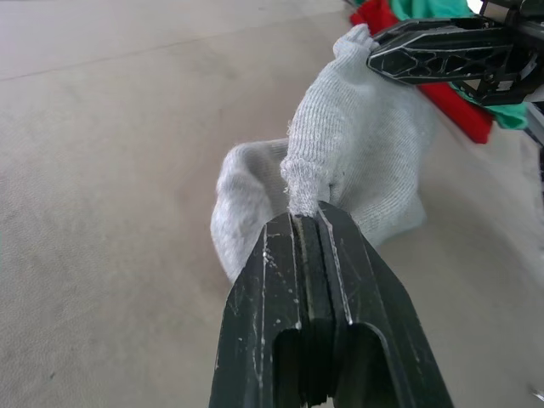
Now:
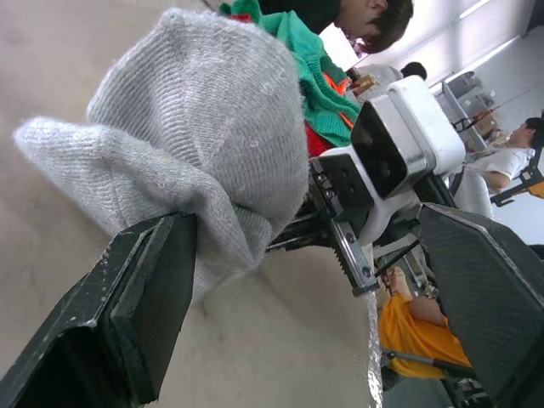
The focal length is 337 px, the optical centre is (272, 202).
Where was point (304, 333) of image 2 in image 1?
[466, 289]
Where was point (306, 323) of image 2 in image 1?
[467, 281]
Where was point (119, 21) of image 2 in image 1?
[279, 41]
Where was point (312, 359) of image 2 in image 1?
[476, 312]
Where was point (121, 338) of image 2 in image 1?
on the gripper
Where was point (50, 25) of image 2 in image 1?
[242, 60]
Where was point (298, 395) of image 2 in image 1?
[466, 339]
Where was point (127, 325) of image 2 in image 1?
on the gripper
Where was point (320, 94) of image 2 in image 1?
hidden
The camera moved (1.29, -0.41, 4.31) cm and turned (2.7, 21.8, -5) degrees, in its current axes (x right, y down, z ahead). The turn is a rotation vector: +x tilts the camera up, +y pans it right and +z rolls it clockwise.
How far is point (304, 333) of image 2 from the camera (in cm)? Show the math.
Match in image 1: (466, 289)
Lens distortion: small
With the camera's turn undone = (466, 289) rotated by (-2.7, -21.8, 5) degrees = (314, 304)
Parallax in y = 304 - 333 = -29 px
Pixels from centre = 304 - 202 = 102 px
Depth = (focal length * move down - pixels from centre * move ahead) / parallax = (337 * (-0.41) - 102 * 4.31) / (-29) = (-138.17 - 439.62) / (-29) = -577.79 / (-29) = 19.9 cm
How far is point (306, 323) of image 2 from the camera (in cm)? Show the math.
Match in image 1: (467, 281)
Lens distortion: small
With the camera's turn undone = (467, 281) rotated by (-2.7, -21.8, 5) degrees = (315, 297)
Parallax in y = 297 - 323 = -26 px
Pixels from centre = 297 - 202 = 95 px
Depth = (focal length * move down - pixels from centre * move ahead) / parallax = (337 * (-0.41) - 95 * 4.31) / (-26) = (-138.17 - 409.45) / (-26) = -547.62 / (-26) = 21.1 cm
